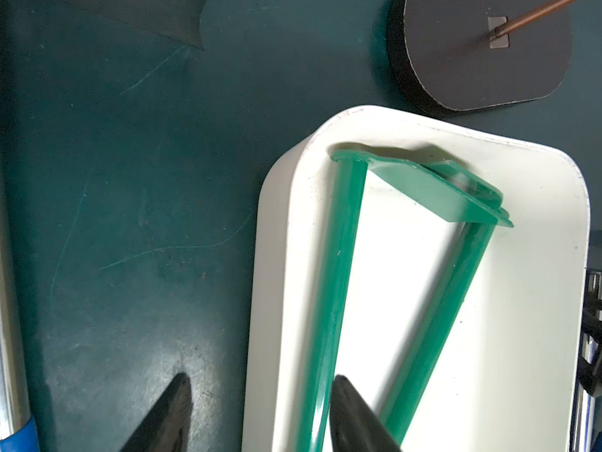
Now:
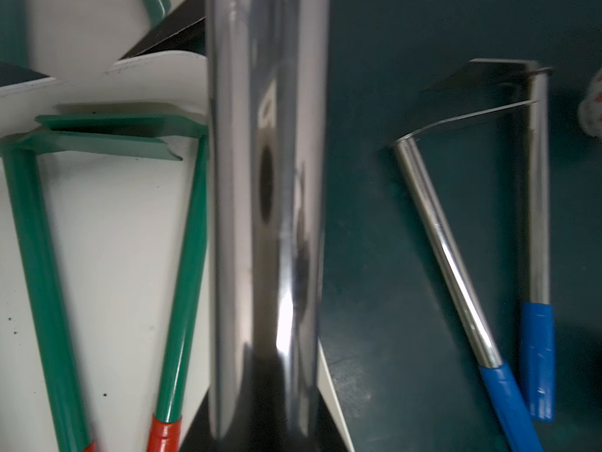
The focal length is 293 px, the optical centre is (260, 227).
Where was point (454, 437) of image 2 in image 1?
out of view
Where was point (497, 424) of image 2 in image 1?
out of view
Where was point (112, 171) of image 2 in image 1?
[397, 204]
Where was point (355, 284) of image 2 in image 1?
hidden
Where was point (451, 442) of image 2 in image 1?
out of view
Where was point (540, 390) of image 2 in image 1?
out of view
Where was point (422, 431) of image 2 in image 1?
out of view
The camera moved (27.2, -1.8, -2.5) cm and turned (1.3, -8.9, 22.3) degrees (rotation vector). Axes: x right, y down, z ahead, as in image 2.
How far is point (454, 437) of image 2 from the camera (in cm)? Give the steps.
Match in image 1: out of view, so can't triangulate
Estimated depth ≈ 30.2 cm
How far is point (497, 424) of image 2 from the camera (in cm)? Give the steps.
Match in image 1: out of view, so can't triangulate
Estimated depth ≈ 31.1 cm
